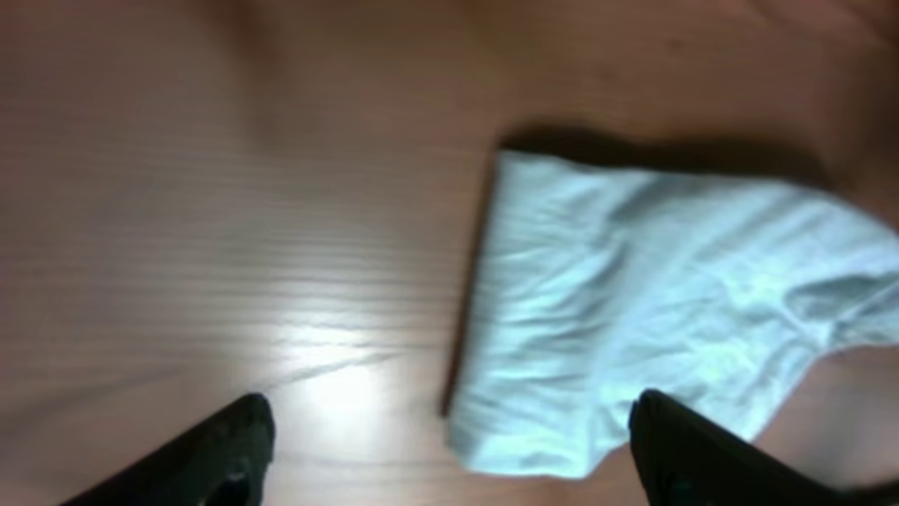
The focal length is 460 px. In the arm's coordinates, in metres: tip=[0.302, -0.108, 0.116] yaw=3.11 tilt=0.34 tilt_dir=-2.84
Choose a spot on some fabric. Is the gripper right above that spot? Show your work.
Fabric: pixel (679, 283)
Where the gripper would land: (363, 236)
Gap right in the image ~ 0.142 m
Gap up in the image ~ -0.022 m
Image right, in the arm's axes = (cos(yaw), sin(yaw)) = (cos(3.11), sin(3.11)) = (-1.000, 0.032)
Image up, in the arm's axes = (-sin(yaw), cos(yaw)) = (-0.032, -1.000)
Move = gap right * image right + gap up * image up = 0.142 * (-1.000, 0.032) + (-0.022) * (-0.032, -1.000) = (-0.141, 0.027) m
New position = tip + move = (0.302, -0.108) + (-0.141, 0.027) = (0.161, -0.081) m
Length of the move = sqrt((-0.141)**2 + 0.027**2) = 0.144 m
Lined up (within 0.02 m)? 0.144 >= 0.02, so no
